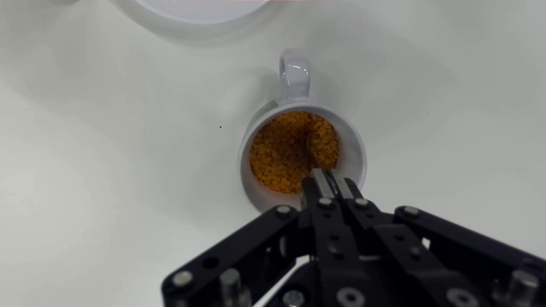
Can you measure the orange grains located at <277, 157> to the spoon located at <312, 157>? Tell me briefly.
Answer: ~3 cm
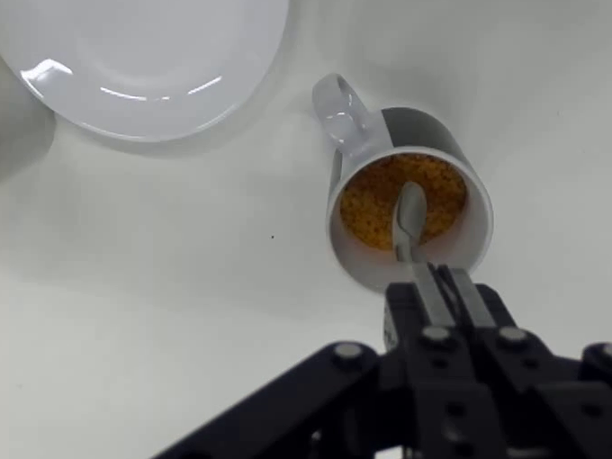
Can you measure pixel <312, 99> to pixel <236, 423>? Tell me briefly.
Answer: ~29 cm
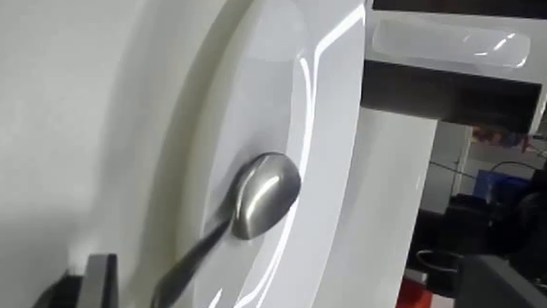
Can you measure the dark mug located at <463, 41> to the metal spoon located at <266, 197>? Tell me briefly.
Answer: ~17 cm
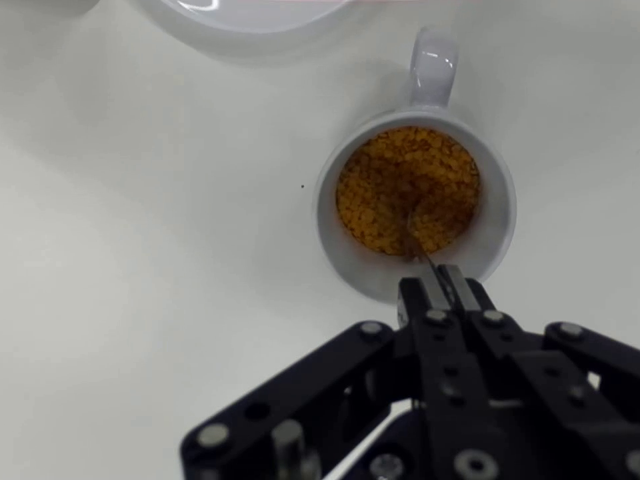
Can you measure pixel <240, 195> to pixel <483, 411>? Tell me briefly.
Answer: ~25 cm
